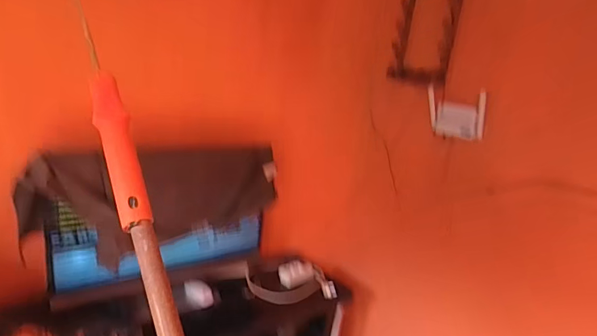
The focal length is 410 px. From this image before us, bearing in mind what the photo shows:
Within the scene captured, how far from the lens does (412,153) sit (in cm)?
171.9

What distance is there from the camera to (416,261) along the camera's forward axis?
5.915 ft

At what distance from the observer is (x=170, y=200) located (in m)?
1.301

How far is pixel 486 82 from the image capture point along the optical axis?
4.651ft

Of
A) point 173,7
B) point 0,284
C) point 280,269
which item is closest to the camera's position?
point 0,284

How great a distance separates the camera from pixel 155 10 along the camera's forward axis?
1.444 meters

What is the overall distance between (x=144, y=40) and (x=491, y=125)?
3.995 feet

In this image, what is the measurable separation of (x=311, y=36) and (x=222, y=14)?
456 mm

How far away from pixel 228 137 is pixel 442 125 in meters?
0.835

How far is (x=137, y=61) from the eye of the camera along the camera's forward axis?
57.54 inches

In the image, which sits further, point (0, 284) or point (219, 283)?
point (219, 283)

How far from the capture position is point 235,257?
161.9 centimetres

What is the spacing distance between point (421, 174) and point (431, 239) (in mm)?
285

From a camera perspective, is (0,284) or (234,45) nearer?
(0,284)

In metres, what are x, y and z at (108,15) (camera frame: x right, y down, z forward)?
(-0.615, -0.491, 1.352)

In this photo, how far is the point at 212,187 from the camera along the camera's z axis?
1.386 metres

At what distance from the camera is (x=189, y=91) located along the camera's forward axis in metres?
1.582

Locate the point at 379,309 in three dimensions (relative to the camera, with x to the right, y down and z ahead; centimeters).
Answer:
(39.3, 68.2, 195.1)

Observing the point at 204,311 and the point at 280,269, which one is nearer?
the point at 204,311

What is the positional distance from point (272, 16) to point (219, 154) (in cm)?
69.4

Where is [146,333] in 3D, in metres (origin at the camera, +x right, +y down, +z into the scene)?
(-0.464, 0.507, 1.223)

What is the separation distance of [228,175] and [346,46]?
0.827m

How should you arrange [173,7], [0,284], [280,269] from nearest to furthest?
[0,284] < [173,7] < [280,269]
